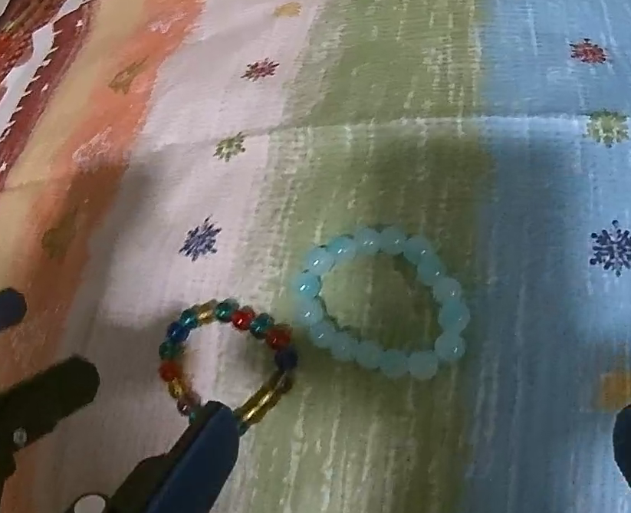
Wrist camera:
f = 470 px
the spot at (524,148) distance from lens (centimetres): 18.9
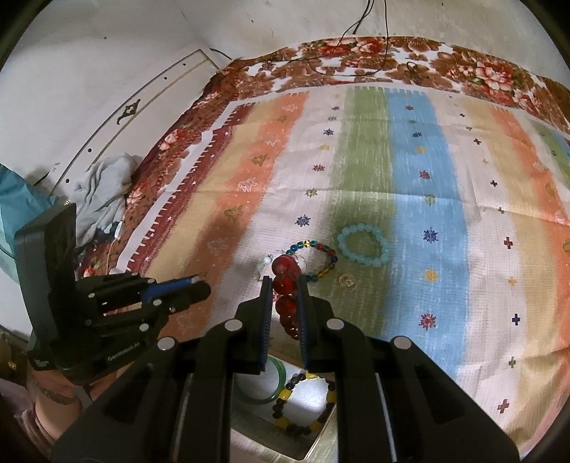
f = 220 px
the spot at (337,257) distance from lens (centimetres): 28.3
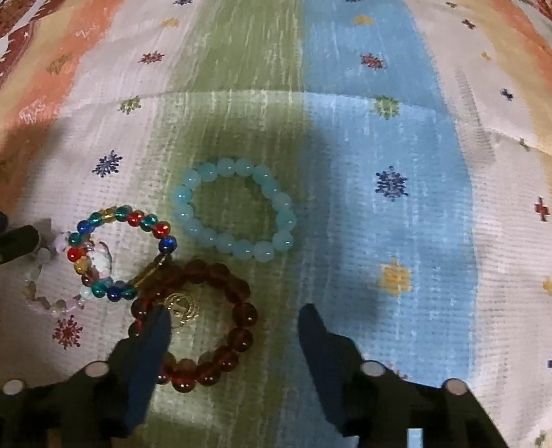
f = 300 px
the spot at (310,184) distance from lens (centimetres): 17.5
